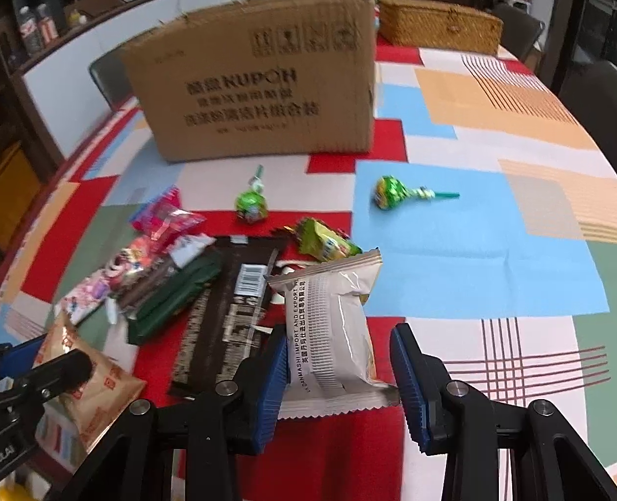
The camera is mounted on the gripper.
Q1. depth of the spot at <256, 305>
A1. 7.3 inches

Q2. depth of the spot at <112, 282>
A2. 8.5 inches

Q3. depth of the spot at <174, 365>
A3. 6.6 inches

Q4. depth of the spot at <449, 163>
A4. 10.3 inches

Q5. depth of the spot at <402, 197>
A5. 8.8 inches

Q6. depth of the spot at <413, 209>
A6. 9.1 inches

